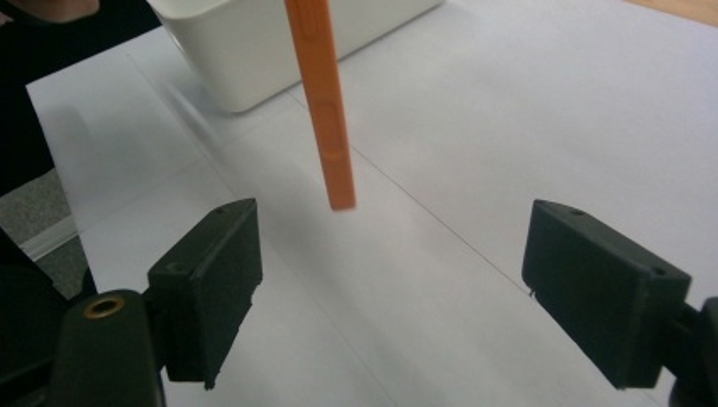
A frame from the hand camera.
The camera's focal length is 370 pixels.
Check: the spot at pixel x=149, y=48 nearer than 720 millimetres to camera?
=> yes
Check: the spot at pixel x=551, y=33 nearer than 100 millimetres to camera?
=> no
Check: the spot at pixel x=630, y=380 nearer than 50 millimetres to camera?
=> no
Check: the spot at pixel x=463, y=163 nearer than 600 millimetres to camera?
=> yes
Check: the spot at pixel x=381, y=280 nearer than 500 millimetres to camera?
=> yes
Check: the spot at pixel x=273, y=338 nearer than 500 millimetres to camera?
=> yes
